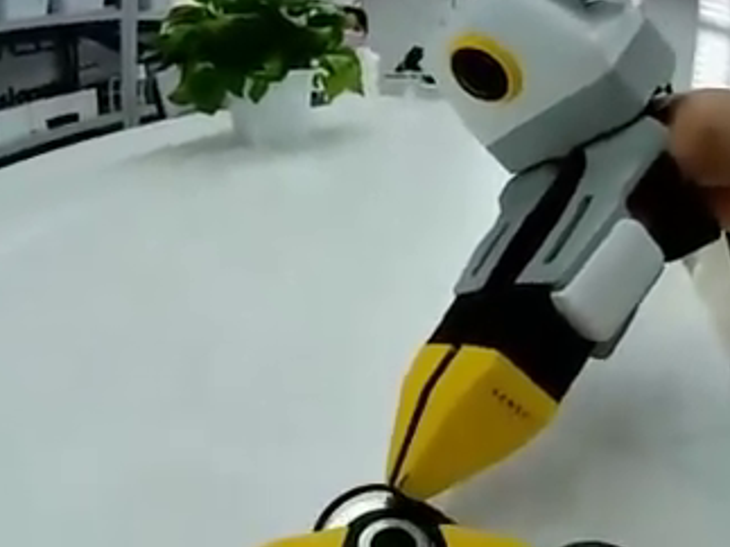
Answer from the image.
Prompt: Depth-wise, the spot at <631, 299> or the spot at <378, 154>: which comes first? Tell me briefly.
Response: The spot at <631, 299> is closer to the camera.

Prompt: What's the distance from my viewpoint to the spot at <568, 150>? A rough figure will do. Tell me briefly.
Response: 0.16m.

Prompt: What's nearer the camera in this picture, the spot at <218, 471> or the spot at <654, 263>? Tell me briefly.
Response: Pretty sure it's the spot at <654, 263>.

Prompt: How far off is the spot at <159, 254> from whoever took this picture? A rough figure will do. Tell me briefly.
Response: 0.35m.

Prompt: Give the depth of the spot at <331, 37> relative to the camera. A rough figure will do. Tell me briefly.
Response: The camera is 0.71m from the spot at <331, 37>.

